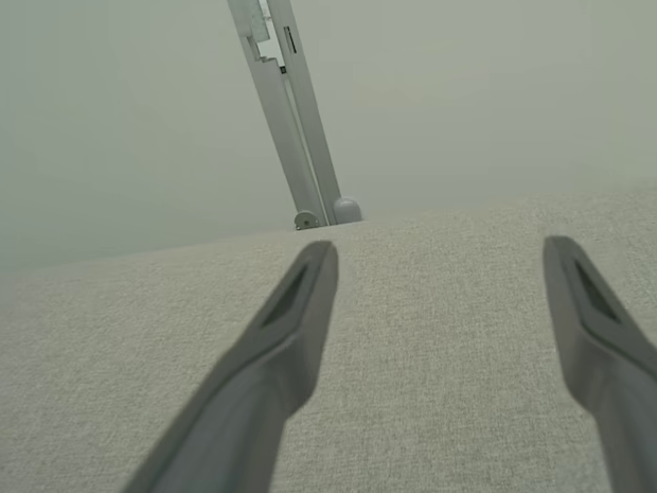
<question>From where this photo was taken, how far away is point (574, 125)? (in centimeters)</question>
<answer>Somewhere near 69.3 cm.</answer>
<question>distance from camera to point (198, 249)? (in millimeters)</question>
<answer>516 mm.</answer>
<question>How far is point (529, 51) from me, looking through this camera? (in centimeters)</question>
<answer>65.2 cm or so.</answer>
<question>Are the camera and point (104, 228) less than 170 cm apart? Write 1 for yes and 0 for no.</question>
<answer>1</answer>
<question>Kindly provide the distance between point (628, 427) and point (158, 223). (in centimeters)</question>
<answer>Around 85.7 cm.</answer>
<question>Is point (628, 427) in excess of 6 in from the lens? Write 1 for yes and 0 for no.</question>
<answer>0</answer>
